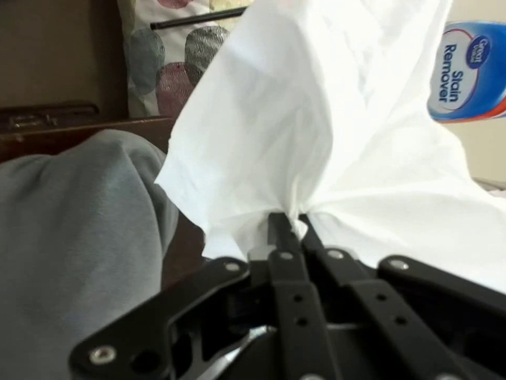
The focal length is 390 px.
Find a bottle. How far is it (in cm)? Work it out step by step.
Pixel: (482, 73)
Edges: (491, 22), (491, 118)
Span in pixels = 118 - 22 = 96 px
Real span ≈ 9.7 cm
Distance from the camera = focal length · real span / span in pixels = 390 · 9.7 / 96 = 39.4 cm
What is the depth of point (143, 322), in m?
0.10
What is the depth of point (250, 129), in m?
0.16
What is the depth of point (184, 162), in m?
0.17
